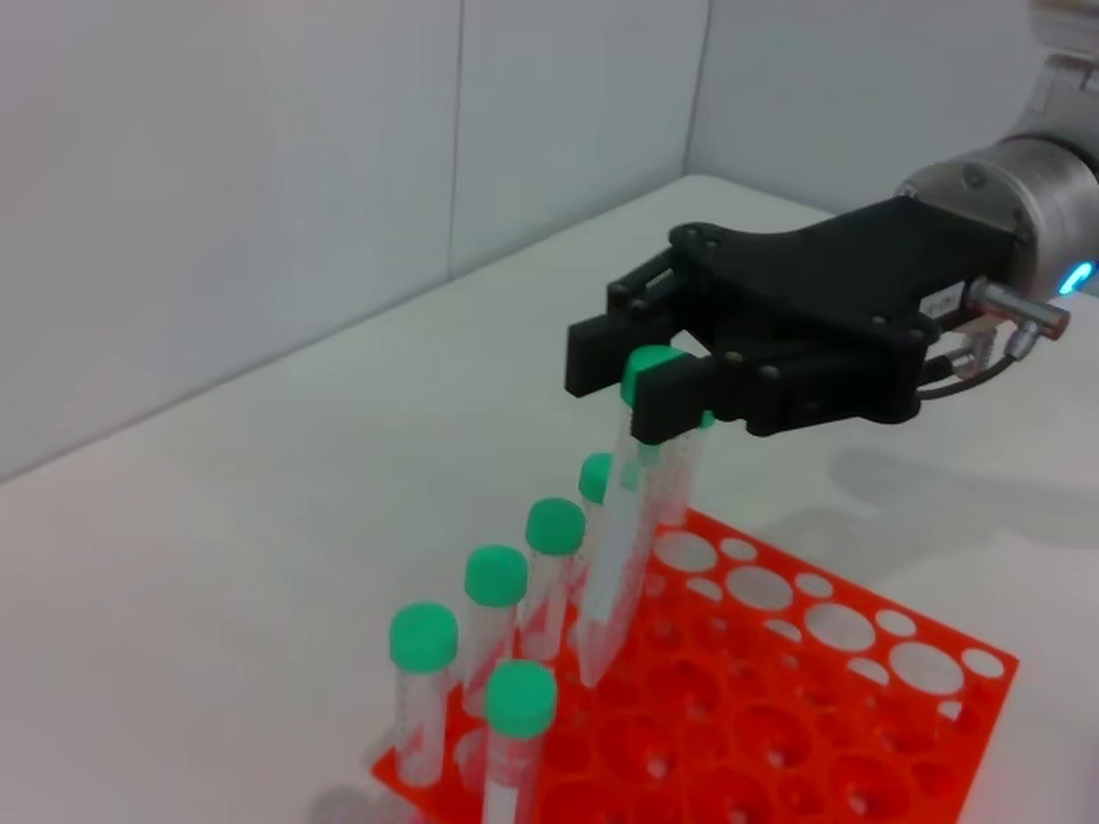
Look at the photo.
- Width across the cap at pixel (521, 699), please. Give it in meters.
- The cap at pixel (521, 699) is approximately 0.020 m in width.
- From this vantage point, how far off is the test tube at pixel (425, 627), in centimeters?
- The test tube at pixel (425, 627) appears at a camera distance of 31.8 cm.
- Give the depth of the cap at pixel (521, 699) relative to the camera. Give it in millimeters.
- The estimated depth of the cap at pixel (521, 699) from the camera is 300 mm.
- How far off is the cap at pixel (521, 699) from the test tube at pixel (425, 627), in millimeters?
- A string stretched from the test tube at pixel (425, 627) to the cap at pixel (521, 699) would measure 39 mm.
